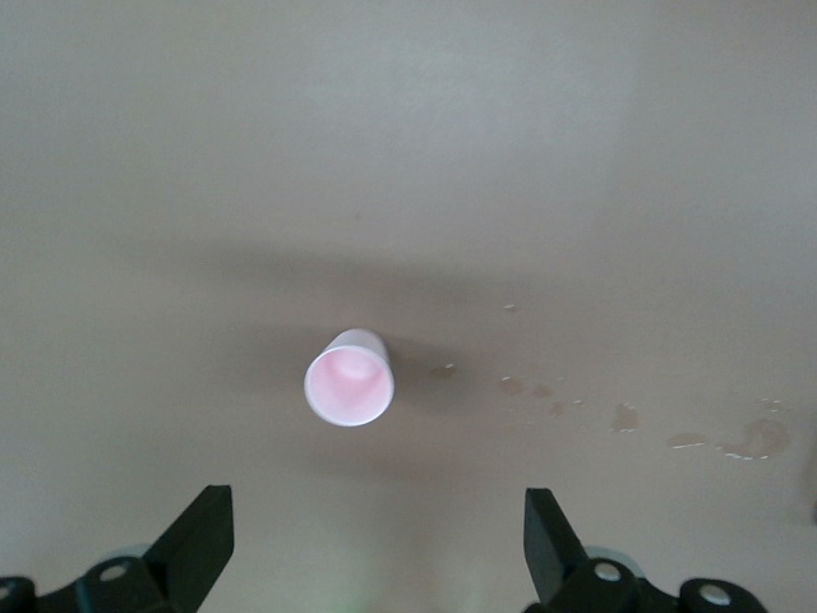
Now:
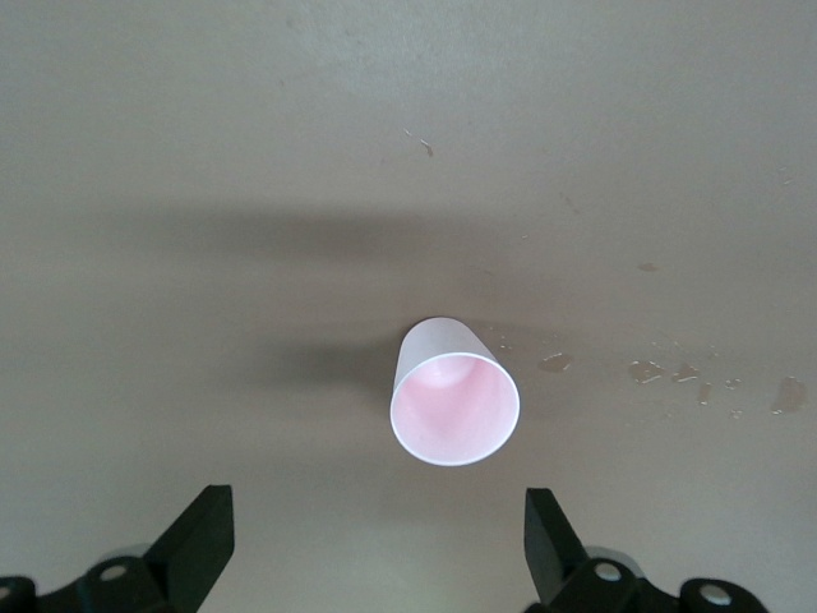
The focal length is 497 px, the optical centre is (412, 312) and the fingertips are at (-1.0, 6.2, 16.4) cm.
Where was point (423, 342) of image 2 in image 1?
[339, 340]
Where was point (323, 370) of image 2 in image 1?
[274, 360]
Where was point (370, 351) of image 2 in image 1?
[308, 349]
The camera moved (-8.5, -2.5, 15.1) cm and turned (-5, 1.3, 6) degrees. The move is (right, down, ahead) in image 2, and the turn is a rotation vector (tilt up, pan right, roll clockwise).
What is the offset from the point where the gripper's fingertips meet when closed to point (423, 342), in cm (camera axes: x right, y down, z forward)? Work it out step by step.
In image 1: (339, 340)
Lens distortion: small
Corrected for the turn = (339, 340) rotated by (5, -1.3, -6) degrees = (329, 305)
Parallax in x = 329 - 423 = -94 px
Pixels from centre = 329 - 412 = -83 px
Depth = (focal length × move right - pixels from centre × move ahead) / parallax = (497 × (-8.5) - (-83) × 15.1) / (-94) = (-4224.5 - (-1253.3)) / (-94) = -2971.2 / (-94) = 31.6 cm
Right of the camera = (x - centre x) × depth / focal length = (423 - 412) × 31.6 / 497 = 0.7 cm
Down from the camera = (y - centre y) × depth / focal length = (342 - 312) × 31.6 / 497 = 1.9 cm
From the fingertips = (right, down, depth) - fingertips = (0.7, 1.9, 31.6) - (-1.0, 6.2, 16.4) = (1.7, -4.3, 15.2) cm
Would the fingertips close on that exact spot? no
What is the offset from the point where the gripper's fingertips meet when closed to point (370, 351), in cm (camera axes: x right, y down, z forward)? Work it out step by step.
In image 1: (308, 349)
Lens distortion: small
Corrected for the turn = (308, 349) rotated by (5, -1.3, -6) degrees = (299, 317)
Parallax in x = 299 - 370 = -71 px
Pixels from centre = 299 - 412 = -113 px
Depth = (focal length × move right - pixels from centre × move ahead) / parallax = (497 × (-8.5) - (-113) × 15.1) / (-71) = (-4224.5 - (-1706.3)) / (-71) = -2518.2 / (-71) = 35.5 cm
Right of the camera = (x - centre x) × depth / focal length = (370 - 412) × 35.5 / 497 = -3.0 cm
Down from the camera = (y - centre y) × depth / focal length = (351 - 312) × 35.5 / 497 = 2.8 cm
From the fingertips = (right, down, depth) - fingertips = (-3.0, 2.8, 35.5) - (-1.0, 6.2, 16.4) = (-2.0, -3.4, 19.1) cm
Would the fingertips close on that exact spot? no
